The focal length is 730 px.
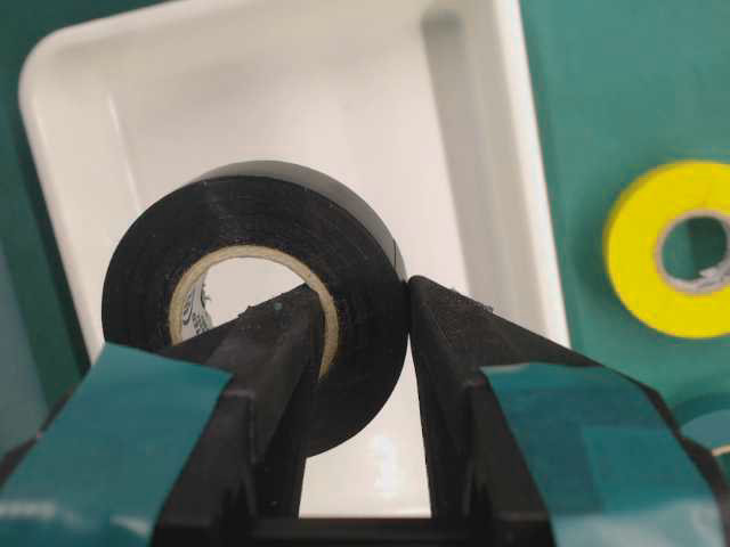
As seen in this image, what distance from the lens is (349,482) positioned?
38.6 centimetres

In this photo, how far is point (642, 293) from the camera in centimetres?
31.5

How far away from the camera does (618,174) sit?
0.322 meters

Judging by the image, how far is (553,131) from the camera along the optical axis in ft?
1.059

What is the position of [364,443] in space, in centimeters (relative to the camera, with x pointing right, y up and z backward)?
(0.6, -9.2, -38.0)

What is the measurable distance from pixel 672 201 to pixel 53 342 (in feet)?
1.042

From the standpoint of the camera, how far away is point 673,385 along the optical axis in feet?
1.106

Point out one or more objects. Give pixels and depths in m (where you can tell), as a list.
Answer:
- white case (102,148): 0.356 m
- tape (257,298)

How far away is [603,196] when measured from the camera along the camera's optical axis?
1.065ft

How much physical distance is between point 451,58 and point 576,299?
0.125 m

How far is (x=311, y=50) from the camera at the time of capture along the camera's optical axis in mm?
338

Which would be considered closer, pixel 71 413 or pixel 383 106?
pixel 71 413

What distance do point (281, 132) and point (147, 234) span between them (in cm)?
20.4

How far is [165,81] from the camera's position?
1.153ft

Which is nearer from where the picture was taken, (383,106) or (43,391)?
(383,106)

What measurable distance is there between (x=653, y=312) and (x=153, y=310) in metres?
0.236

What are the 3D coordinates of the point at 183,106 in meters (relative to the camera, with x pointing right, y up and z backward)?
(-0.083, 0.079, -0.353)

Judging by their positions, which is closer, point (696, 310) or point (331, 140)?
point (696, 310)
